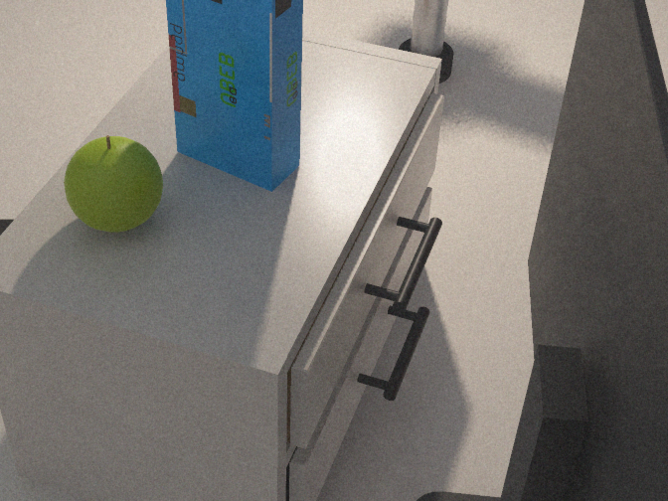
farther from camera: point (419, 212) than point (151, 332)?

Yes

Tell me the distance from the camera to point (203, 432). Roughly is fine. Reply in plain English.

758 mm, roughly.

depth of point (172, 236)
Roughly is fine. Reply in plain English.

Around 781 mm.

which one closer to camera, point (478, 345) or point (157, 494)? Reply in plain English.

Pretty sure it's point (157, 494).

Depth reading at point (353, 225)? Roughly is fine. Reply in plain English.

It's 798 mm away.

